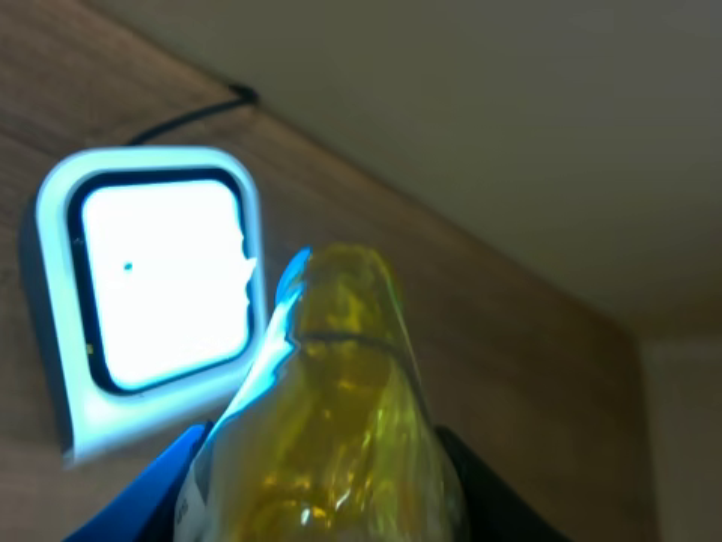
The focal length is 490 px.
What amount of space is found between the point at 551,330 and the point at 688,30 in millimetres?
349

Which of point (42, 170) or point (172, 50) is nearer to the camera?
point (42, 170)

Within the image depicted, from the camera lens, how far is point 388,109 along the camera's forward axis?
0.334 m

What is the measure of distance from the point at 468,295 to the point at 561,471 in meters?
0.211

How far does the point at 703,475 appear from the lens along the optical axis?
0.641 m

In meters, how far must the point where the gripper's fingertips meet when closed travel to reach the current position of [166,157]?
0.135

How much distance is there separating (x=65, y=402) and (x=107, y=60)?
0.200 m

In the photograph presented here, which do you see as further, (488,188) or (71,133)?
(488,188)

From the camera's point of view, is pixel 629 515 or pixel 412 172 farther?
pixel 629 515

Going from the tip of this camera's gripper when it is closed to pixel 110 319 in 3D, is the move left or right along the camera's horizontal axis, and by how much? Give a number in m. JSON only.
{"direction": "left", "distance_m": 0.083}

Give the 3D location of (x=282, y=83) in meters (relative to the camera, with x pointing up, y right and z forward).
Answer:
(0.123, -0.053, 0.317)

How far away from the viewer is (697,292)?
22.33 inches

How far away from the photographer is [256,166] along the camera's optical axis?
0.325 m

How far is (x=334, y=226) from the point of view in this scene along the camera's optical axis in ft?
1.191

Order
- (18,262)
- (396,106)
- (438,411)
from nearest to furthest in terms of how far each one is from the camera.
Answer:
(18,262)
(396,106)
(438,411)

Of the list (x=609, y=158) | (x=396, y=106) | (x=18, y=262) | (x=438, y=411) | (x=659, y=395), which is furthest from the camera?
(x=659, y=395)

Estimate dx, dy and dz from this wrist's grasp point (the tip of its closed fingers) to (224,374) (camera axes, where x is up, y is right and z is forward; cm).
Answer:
(-1.0, -5.1, 11.4)

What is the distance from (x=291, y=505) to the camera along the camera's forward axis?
64mm

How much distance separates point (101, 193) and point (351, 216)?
0.750 feet

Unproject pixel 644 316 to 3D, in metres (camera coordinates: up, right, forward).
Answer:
(-0.058, 0.359, 0.649)

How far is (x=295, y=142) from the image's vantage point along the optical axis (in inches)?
13.93

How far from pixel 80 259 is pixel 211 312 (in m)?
0.056

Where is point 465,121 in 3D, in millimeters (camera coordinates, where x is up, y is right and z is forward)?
(103, 71, 341)

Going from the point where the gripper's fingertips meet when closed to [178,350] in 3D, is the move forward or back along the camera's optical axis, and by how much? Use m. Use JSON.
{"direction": "forward", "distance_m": 0.097}

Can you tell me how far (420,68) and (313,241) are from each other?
0.433 feet

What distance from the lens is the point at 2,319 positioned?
0.207 metres

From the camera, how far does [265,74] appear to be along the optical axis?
0.311 m
